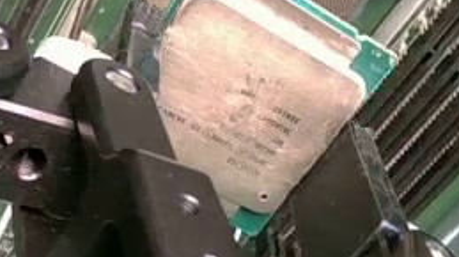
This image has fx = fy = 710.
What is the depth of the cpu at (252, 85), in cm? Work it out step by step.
Physical size ~ 4.5 cm
Edges: (164, 20), (328, 141)
Size in pixels = sqrt((328 - 164)**2 + (141 - 20)**2) = 204 px
Depth = focal length * physical size / size in pixels = 710 * 4.5 / 204 = 15.7 cm
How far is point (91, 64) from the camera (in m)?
0.12
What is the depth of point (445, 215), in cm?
22.1
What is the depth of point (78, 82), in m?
0.12
